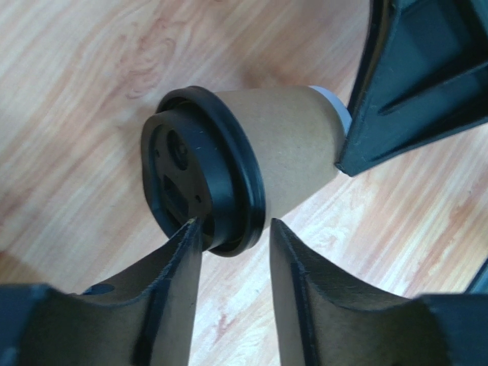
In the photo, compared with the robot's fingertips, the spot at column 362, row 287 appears lower.
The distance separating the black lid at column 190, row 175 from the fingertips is 3.1 cm.
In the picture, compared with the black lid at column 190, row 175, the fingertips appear lower.
